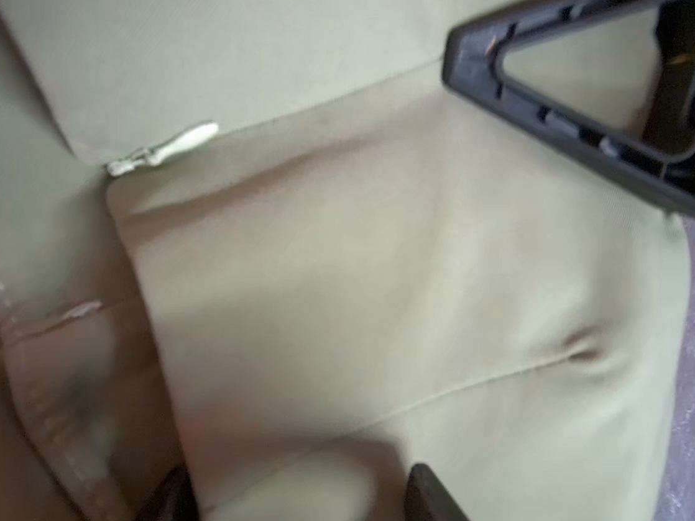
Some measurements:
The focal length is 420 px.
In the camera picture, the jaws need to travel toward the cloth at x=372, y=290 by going up.
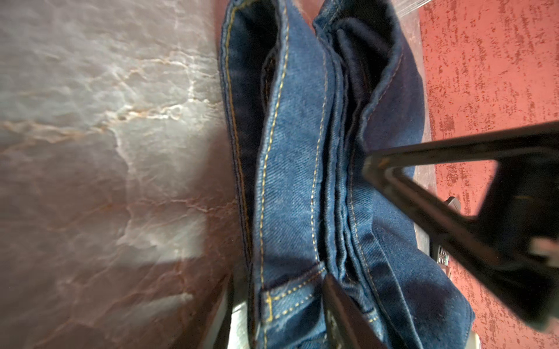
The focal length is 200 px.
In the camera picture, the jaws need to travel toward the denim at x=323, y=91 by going up.
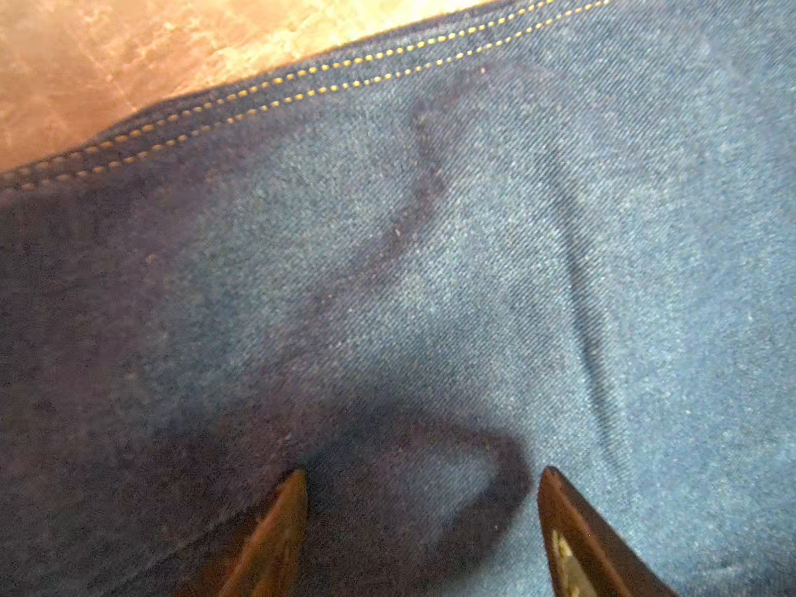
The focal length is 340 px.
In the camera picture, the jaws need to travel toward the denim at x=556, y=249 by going up.
